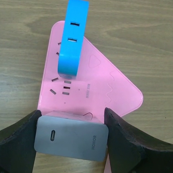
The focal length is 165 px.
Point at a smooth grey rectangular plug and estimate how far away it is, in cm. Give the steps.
Location: (71, 141)
Edges: (35, 133), (106, 143)
Size in pixels = √((106 − 35)² + (143 − 133)²) = 72 px
Physical size ≈ 5.5 cm
Distance = focal length × physical size ÷ size in pixels = 165 × 5.5 ÷ 72 = 12.6 cm
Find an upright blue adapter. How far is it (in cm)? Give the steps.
Location: (74, 37)
Edges: (62, 36), (83, 40)
Size in pixels = √((83 − 62)² + (40 − 36)²) = 21 px
Physical size ≈ 1.6 cm
Distance = focal length × physical size ÷ size in pixels = 165 × 1.6 ÷ 21 = 12.6 cm
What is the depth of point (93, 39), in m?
0.224
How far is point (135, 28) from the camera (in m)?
0.237
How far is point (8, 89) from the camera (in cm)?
20.1
